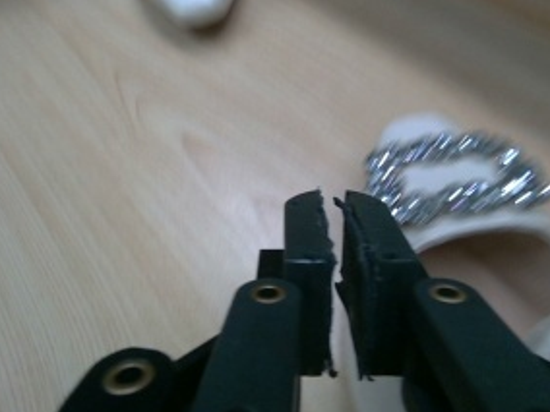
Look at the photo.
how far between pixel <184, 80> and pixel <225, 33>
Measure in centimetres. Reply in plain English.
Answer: The real-world distance between pixel <184, 80> and pixel <225, 33> is approximately 4.6 cm.
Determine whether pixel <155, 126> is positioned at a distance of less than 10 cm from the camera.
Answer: no
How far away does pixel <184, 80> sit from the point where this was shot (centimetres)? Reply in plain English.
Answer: From the viewpoint of this photo, pixel <184, 80> is 24.1 cm away.
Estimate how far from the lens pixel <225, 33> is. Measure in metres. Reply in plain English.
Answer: The depth of pixel <225, 33> is 0.262 m.
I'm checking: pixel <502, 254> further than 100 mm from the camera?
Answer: yes
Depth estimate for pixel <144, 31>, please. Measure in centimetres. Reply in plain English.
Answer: The estimated depth of pixel <144, 31> from the camera is 26.9 cm.
